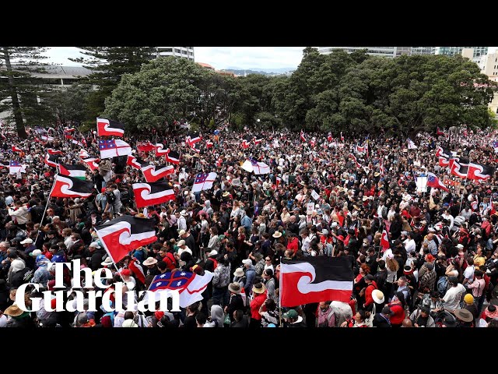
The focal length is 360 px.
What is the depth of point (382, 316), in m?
4.859
